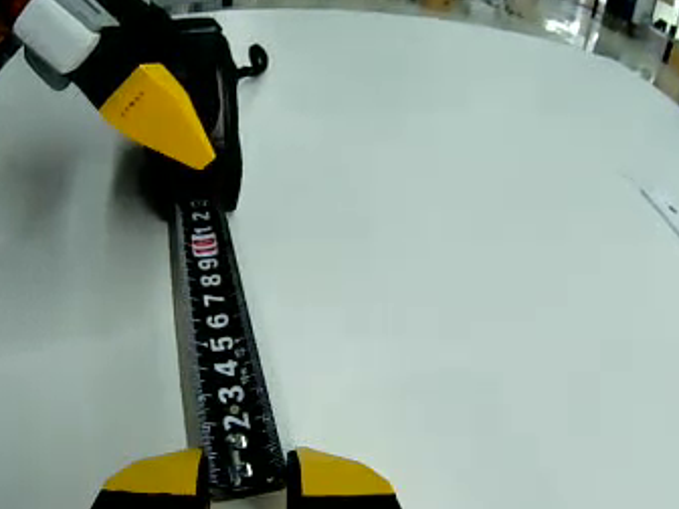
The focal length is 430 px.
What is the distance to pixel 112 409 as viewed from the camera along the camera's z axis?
12.9 centimetres

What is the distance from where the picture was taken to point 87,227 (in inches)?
7.40

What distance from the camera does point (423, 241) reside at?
0.710 ft

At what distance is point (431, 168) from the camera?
0.873 feet

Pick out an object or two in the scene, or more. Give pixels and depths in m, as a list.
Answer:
- case (205,110): 0.171 m

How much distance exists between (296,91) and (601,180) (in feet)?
0.863

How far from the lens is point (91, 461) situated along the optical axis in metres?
0.114

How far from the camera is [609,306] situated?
0.681ft

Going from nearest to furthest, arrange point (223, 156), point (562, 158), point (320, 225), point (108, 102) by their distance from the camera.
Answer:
point (108, 102) < point (223, 156) < point (320, 225) < point (562, 158)

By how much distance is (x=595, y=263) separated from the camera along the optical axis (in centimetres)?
23.0

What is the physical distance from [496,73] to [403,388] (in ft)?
1.354

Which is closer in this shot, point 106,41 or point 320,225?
point 106,41

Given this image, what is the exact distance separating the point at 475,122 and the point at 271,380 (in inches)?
10.76

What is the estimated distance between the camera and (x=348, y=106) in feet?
1.026

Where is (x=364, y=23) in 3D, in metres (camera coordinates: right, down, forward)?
(0.046, -0.302, 0.508)

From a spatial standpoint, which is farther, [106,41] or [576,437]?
[576,437]

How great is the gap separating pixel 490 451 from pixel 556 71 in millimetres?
560

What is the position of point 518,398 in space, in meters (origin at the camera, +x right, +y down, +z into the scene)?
(0.077, 0.059, 0.161)
